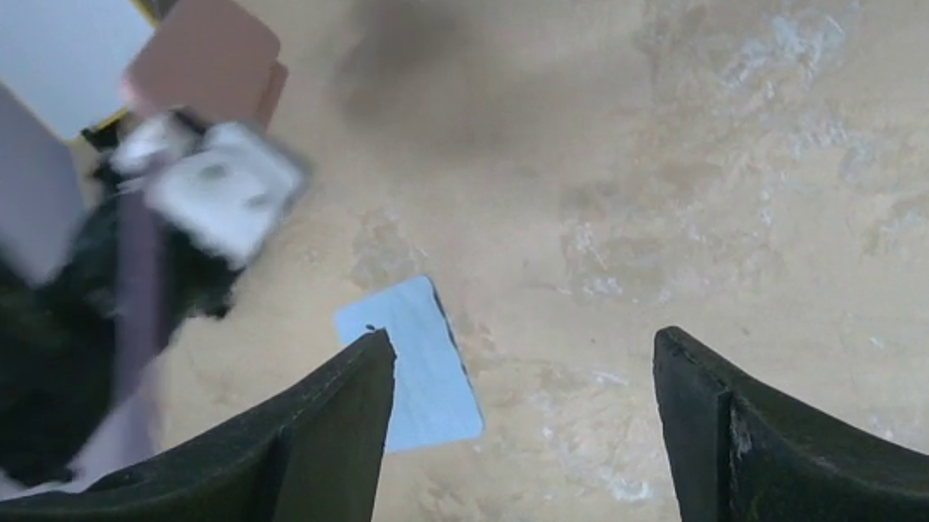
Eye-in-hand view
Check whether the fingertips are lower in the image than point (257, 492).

No.

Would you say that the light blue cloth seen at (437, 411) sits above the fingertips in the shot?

No.

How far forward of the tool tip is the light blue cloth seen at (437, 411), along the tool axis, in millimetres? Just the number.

174

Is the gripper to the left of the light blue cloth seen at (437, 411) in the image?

No.

